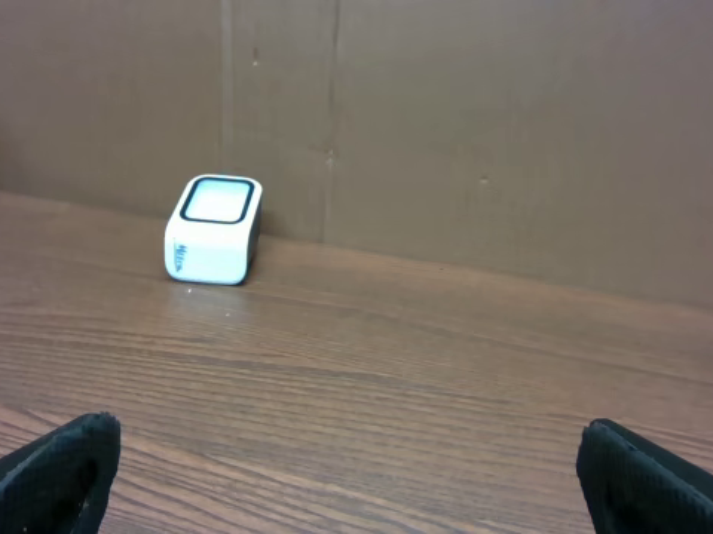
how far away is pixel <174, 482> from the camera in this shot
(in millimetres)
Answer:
I'd estimate 292 millimetres.
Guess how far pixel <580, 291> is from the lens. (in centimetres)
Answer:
58.3 centimetres or so.
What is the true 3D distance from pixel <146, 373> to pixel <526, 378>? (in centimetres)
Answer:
About 31.6 centimetres.
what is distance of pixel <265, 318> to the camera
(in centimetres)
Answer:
47.1 centimetres from the camera.
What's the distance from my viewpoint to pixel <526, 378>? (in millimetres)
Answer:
Somewhere near 417 millimetres.
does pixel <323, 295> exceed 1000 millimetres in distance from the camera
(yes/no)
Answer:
no
